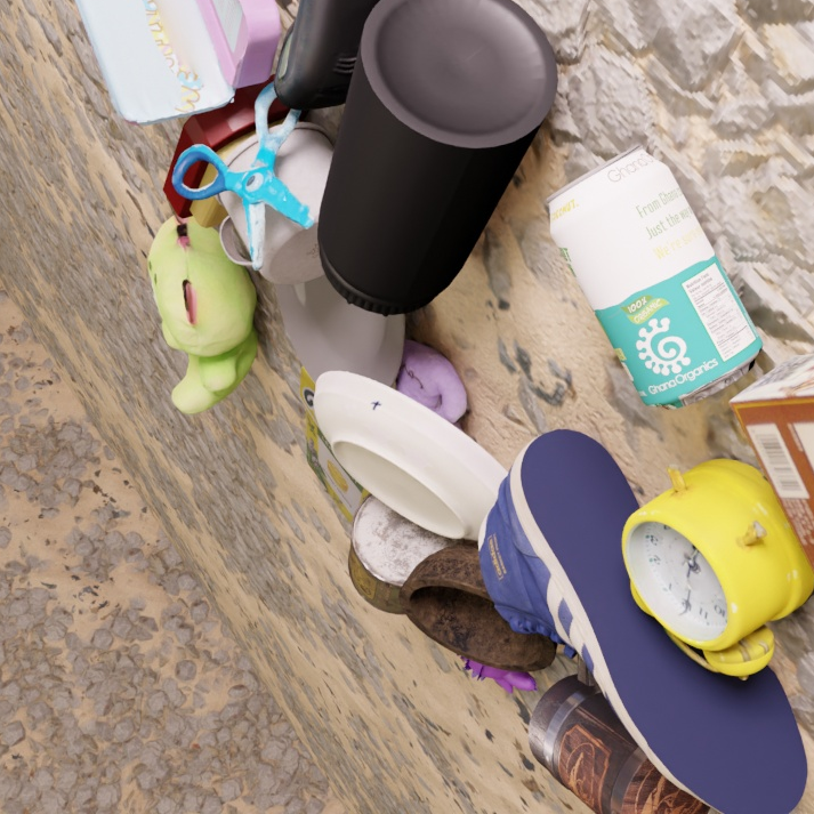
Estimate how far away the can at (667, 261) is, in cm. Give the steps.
Edges: (592, 170), (715, 393)
Actual size ≈ 10.6 cm
Size in the image = sqrt((715 - 592)^2 + (393 - 170)^2) = 255 px
Focal length ≈ 1050 px
Depth = focal length * actual size / size in the image = 1050 * 10.6 / 255 = 43.6 cm
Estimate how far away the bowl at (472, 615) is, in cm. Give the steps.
Edges: (432, 554), (528, 673)
Actual size ≈ 11.3 cm
Size in the image = sqrt((528 - 432)^2 + (673 - 554)^2) = 153 px
Depth = focal length * actual size / size in the image = 1050 * 11.3 / 153 = 77.5 cm
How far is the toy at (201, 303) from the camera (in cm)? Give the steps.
Edges: (171, 217), (207, 410)
Actual size ≈ 18.7 cm
Size in the image = sqrt((207 - 171)^2 + (410 - 217)^2) = 196 px
Depth = focal length * actual size / size in the image = 1050 * 18.7 / 196 = 100.2 cm
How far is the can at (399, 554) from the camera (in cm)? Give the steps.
Edges: (366, 499), (453, 544)
Actual size ≈ 8.0 cm
Size in the image = sqrt((453 - 366)^2 + (544 - 499)^2) = 98 px
Depth = focal length * actual size / size in the image = 1050 * 8.0 / 98 = 85.7 cm
